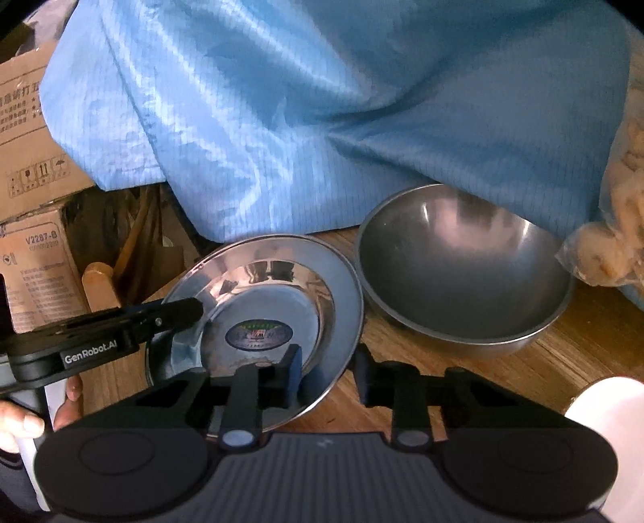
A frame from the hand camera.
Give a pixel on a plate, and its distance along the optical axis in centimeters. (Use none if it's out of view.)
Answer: [262, 318], 19.1cm
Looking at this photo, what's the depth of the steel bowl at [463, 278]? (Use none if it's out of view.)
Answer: approx. 16.9cm
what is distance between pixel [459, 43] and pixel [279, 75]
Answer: approx. 13.7cm
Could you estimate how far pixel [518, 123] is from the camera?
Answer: approx. 15.0cm
